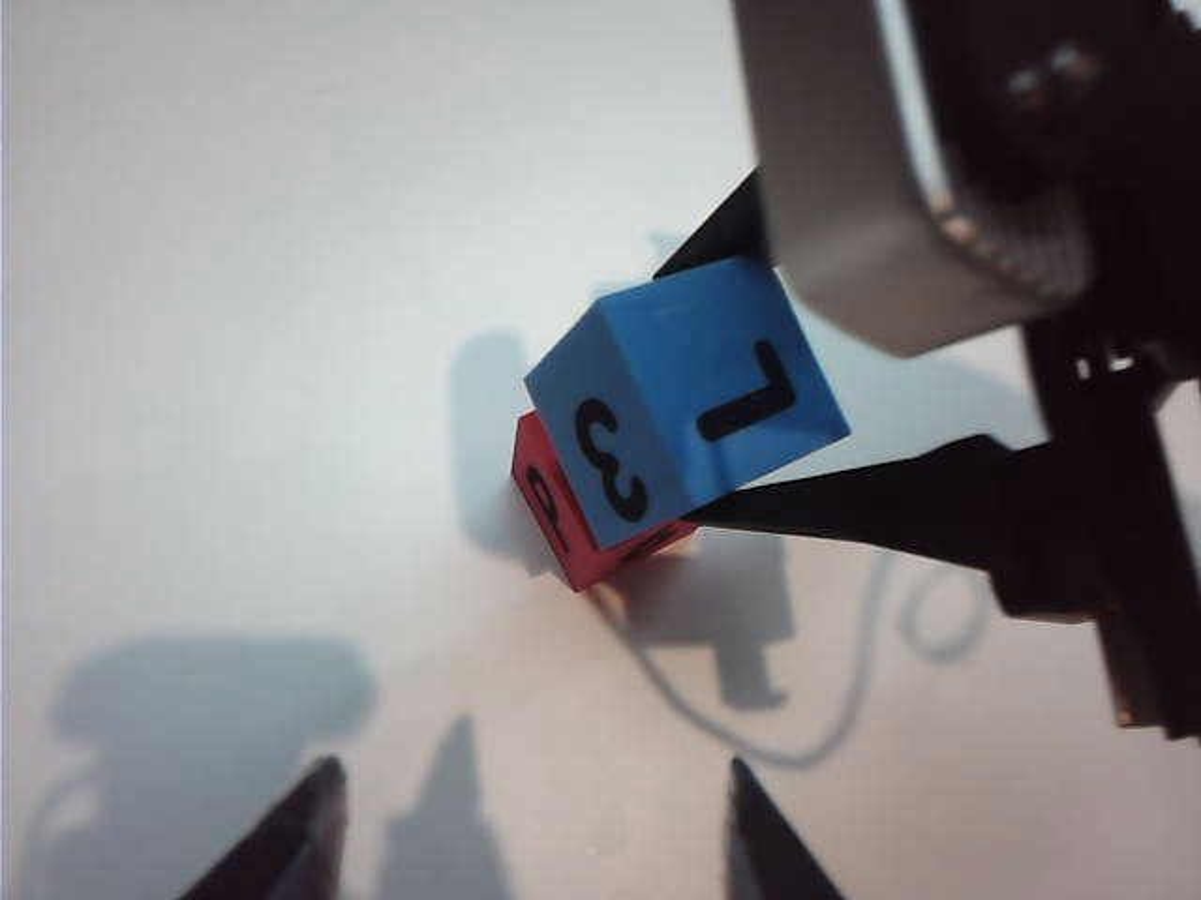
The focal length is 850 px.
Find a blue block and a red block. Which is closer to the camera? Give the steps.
Blue block: pixel (685, 385), depth: about 19.1 cm
Red block: pixel (539, 477), depth: about 27.4 cm
Comparison: 19.1 < 27.4
Closer: blue block
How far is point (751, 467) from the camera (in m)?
0.190
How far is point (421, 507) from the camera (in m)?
0.301
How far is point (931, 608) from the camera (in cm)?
31.9
